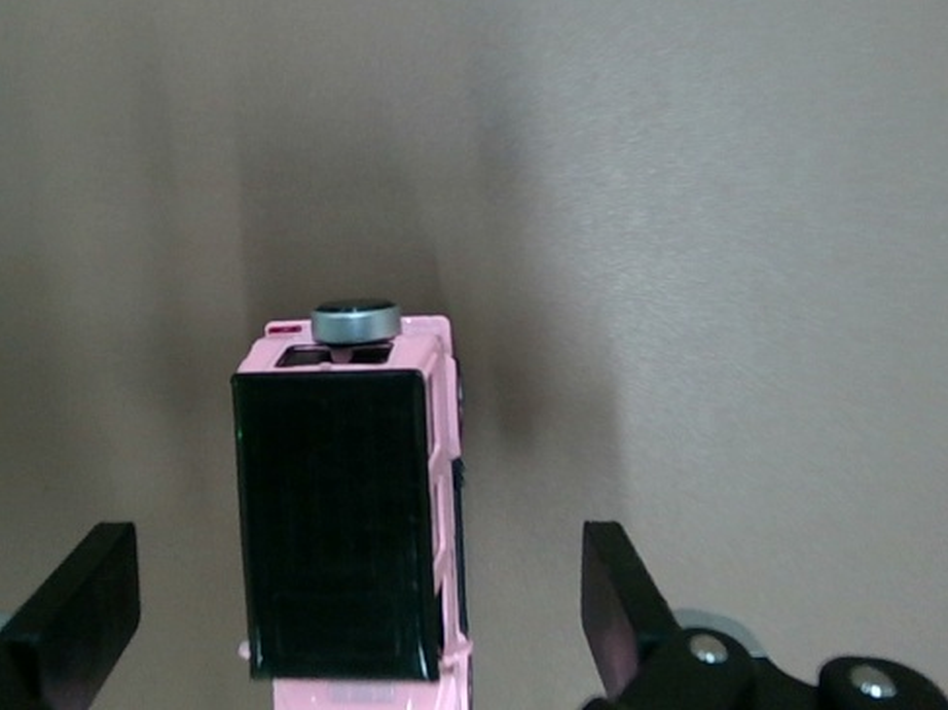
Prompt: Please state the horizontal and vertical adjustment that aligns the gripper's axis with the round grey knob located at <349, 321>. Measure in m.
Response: 0.003 to the left and 0.046 up

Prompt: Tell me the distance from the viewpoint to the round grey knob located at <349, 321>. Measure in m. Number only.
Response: 0.171

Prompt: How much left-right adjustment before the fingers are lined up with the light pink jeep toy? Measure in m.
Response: 0.003 to the left

